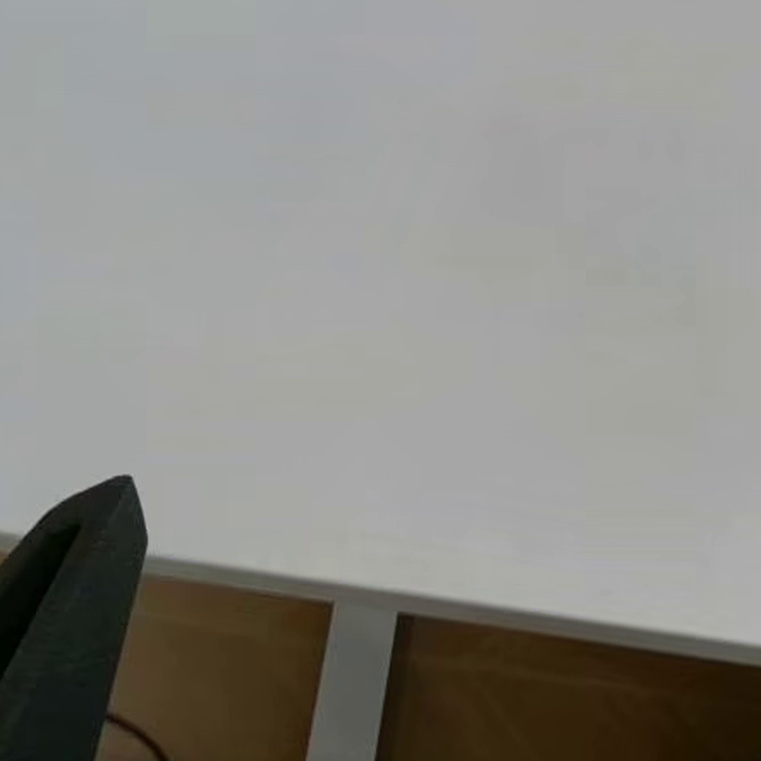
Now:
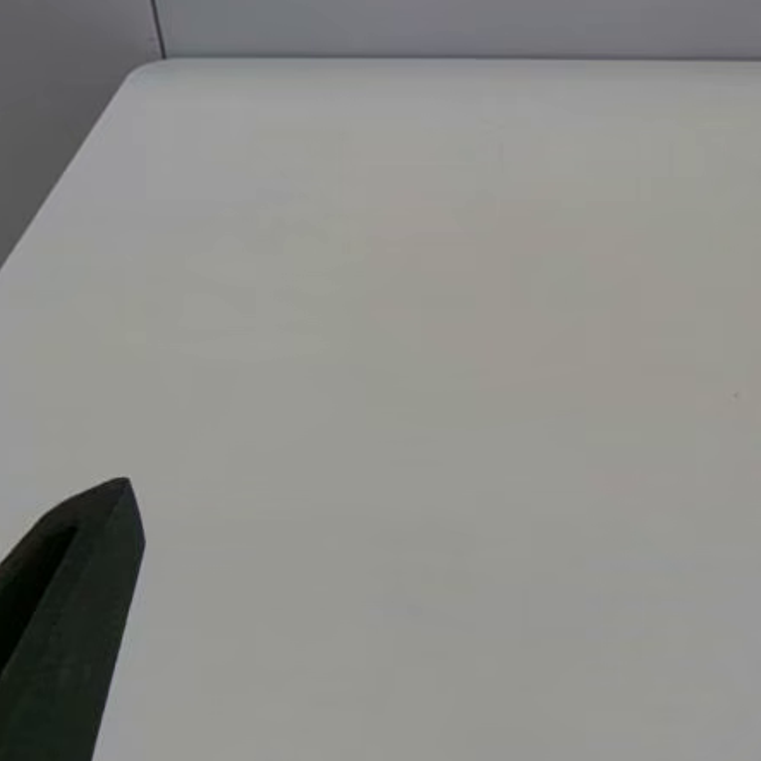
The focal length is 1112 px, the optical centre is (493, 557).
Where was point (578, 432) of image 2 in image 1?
[664, 41]
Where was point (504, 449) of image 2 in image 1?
[586, 52]
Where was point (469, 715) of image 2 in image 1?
[524, 333]
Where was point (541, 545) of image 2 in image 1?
[611, 167]
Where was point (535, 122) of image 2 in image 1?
out of view
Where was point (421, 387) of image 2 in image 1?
out of view
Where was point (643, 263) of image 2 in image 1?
out of view
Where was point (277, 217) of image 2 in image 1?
out of view
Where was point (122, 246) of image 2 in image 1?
out of view
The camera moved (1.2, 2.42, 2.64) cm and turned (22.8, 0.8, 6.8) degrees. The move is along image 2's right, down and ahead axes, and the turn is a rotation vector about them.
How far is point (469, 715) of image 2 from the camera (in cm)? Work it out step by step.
In image 1: (524, 333)
Lens distortion: small
Without the rotation = (524, 333) rotated by (-22.8, -0.8, -6.8) degrees = (508, 779)
Parallax in y = 779 - 715 = 64 px
Pixels from centre = 779 - 557 = 222 px
Depth = (focal length × move down - pixels from centre × move ahead) / parallax = (1112 × 2.42 - 222 × 2.64) / 64 = (2691.04 - 586.08) / 64 = 2104.96 / 64 = 32.9 cm
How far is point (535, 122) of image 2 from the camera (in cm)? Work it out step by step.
In image 1: out of view, so can't triangulate
Estimated depth ≈ 60.7 cm
